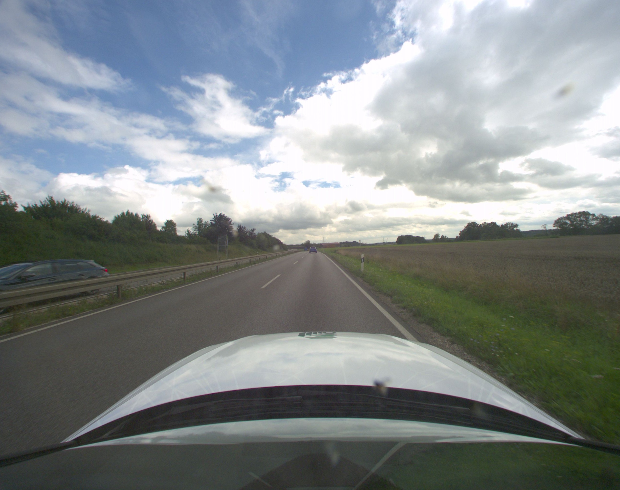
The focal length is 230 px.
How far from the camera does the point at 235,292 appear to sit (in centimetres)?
792

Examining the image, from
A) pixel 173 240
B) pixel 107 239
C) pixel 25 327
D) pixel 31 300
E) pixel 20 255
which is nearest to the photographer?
pixel 25 327

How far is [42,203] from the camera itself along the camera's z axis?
32618 mm

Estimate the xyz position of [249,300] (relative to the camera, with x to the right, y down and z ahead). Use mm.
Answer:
(-1849, 1595, 6616)

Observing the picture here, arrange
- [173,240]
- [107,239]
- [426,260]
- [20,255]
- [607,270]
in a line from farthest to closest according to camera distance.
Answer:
[173,240] → [107,239] → [20,255] → [426,260] → [607,270]

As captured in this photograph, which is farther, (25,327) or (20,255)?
(20,255)

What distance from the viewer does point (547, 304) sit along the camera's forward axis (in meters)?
5.30

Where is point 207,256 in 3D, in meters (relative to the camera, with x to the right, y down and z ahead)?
(-22.55, 2.72, 48.76)

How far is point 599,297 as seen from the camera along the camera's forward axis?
17.0 feet

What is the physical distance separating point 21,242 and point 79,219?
7436 mm

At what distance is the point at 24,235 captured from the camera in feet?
77.9

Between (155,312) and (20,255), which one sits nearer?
(155,312)

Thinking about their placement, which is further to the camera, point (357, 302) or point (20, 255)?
point (20, 255)

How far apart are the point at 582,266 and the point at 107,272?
19562 mm

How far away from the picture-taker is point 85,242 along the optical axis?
2837 centimetres

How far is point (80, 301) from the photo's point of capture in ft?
24.8

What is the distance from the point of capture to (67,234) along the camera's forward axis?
2792cm

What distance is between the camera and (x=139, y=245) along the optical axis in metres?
36.2

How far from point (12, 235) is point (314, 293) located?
33.6m

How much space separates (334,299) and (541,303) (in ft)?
16.2

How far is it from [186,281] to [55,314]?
229 inches

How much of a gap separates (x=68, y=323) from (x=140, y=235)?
44771 mm

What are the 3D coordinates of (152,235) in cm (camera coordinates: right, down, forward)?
(-3080, -150, 4411)
